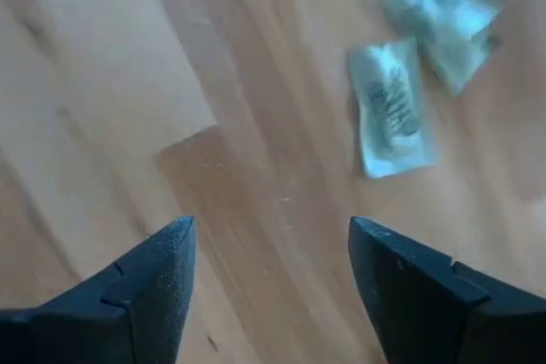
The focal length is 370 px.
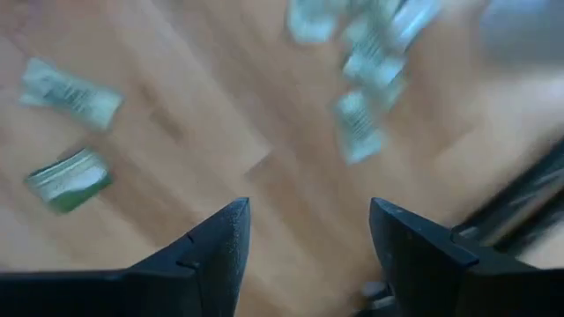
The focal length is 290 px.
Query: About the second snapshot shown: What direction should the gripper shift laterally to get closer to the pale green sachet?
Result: left
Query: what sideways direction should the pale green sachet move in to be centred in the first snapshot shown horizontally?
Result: left
